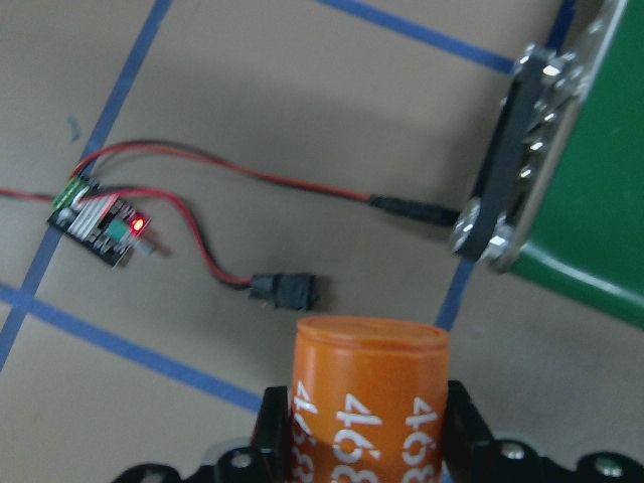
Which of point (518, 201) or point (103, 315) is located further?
point (103, 315)

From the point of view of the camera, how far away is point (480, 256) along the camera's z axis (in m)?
0.212

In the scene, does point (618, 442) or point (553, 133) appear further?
point (618, 442)

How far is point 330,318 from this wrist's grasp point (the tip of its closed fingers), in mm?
33

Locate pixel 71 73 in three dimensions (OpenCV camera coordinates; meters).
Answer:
(-0.160, -0.107, 0.294)

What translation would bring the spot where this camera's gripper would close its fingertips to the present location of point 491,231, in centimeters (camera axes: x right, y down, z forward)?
(6.2, -6.3, 4.9)

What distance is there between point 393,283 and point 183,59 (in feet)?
0.626

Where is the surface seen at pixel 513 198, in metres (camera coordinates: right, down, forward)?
(0.088, -0.021, 0.217)

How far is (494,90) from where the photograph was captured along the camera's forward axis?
28.7cm

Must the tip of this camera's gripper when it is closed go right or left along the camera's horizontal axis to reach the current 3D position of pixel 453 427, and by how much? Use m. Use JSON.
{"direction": "right", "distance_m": 0.024}

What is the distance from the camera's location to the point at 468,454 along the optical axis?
0.393ft

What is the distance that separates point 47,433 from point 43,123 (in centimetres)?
18.8

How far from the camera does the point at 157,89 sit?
11.49 inches

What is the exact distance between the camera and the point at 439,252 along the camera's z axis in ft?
0.913

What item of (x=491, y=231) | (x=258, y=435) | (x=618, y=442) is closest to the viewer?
(x=258, y=435)

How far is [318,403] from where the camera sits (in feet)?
0.445

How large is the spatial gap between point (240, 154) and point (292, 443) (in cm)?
19.1

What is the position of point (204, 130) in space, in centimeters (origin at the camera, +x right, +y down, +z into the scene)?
(-7.4, -7.0, 28.9)

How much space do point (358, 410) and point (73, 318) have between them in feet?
0.715

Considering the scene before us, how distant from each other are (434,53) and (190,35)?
15.3 cm

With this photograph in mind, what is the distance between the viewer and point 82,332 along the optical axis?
10.96 inches

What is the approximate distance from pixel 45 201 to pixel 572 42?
1.115 ft

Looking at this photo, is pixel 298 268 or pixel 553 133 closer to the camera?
pixel 553 133

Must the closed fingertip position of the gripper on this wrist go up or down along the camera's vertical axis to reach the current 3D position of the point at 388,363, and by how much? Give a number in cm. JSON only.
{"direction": "up", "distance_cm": 2.3}

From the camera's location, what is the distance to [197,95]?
0.291 meters

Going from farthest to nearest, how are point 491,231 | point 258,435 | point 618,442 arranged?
point 618,442, point 491,231, point 258,435

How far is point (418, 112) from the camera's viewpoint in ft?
0.941
